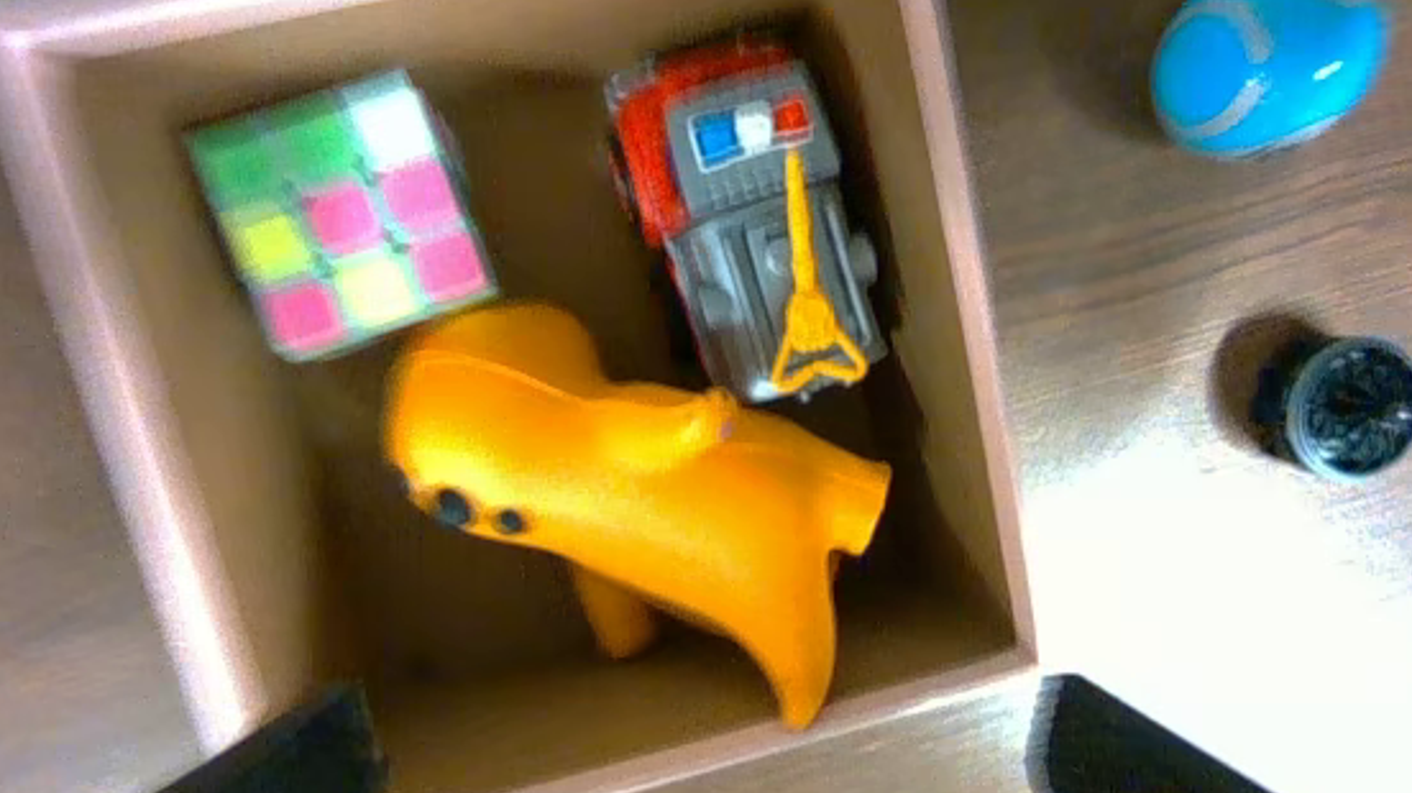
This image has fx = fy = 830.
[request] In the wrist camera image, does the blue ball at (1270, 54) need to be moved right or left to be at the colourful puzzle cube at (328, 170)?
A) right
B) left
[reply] B
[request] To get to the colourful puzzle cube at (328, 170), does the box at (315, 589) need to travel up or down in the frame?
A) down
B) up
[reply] B
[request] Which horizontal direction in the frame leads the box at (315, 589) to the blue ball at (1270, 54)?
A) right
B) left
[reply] A
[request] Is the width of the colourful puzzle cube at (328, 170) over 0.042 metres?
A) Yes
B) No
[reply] A
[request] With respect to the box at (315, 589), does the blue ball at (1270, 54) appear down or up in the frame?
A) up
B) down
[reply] A
